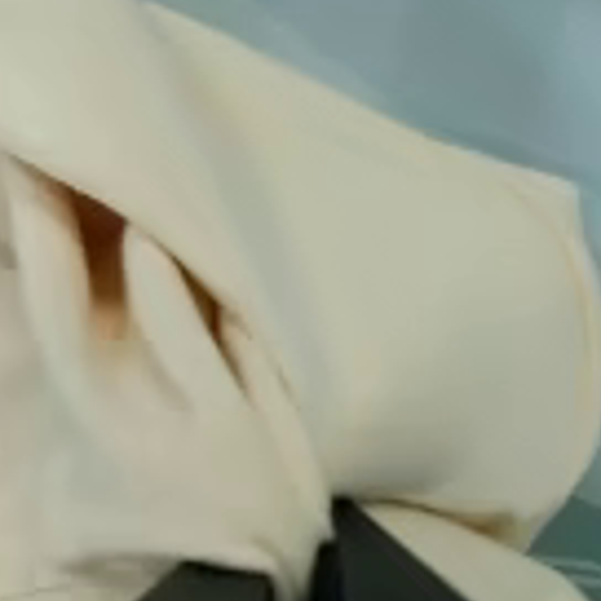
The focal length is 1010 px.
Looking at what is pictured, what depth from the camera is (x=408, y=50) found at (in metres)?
0.263

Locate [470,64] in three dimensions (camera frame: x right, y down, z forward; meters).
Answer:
(0.043, -0.059, 0.257)

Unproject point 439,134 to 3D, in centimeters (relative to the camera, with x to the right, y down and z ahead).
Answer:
(3.6, -4.2, 26.1)

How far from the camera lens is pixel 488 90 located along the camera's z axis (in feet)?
0.838

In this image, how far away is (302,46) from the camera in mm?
275

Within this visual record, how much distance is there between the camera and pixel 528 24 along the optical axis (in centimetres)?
25.0

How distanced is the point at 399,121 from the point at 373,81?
0.043 feet

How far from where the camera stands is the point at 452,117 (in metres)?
0.260

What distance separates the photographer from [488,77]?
0.837ft

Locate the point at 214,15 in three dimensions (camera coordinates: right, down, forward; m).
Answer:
(-0.024, -0.079, 0.284)

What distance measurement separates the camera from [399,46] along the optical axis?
264mm

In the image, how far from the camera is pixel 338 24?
0.270 meters

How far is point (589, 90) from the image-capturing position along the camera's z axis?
245mm
